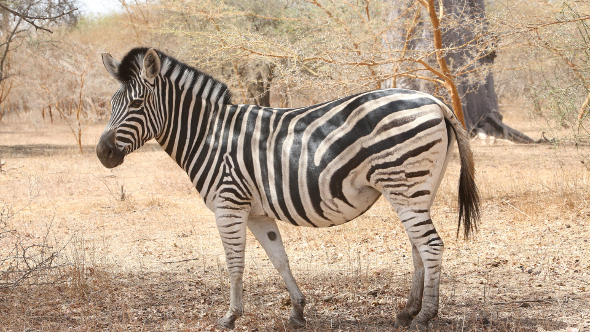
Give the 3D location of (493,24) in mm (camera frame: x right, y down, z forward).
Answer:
(2932, -2080, 14570)

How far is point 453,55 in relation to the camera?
28.5m

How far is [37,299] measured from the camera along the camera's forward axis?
9461 millimetres

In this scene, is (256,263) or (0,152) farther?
(0,152)

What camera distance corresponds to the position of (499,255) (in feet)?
36.6

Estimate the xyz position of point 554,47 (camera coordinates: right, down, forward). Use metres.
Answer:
(3.36, -1.54, 12.83)

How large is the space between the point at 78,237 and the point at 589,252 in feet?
24.4

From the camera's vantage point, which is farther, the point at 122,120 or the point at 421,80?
the point at 421,80

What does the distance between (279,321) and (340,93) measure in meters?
8.27

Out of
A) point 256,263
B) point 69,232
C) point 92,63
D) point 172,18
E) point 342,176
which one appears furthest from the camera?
point 92,63

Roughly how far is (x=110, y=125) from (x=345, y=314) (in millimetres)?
2545

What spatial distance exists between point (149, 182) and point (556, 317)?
55.6ft

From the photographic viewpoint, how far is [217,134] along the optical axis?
8.05 m

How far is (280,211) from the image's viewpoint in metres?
7.60

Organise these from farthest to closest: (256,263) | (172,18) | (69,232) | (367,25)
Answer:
(172,18)
(367,25)
(69,232)
(256,263)

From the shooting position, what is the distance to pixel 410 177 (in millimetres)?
6910

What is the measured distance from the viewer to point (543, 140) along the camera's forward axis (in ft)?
102

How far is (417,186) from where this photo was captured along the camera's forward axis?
694 centimetres

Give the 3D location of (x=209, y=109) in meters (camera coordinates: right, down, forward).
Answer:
(-0.71, -0.47, 8.30)

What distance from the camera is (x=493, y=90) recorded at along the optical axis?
34.5 m

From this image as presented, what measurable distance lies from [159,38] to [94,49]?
680cm

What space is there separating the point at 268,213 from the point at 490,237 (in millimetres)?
5435
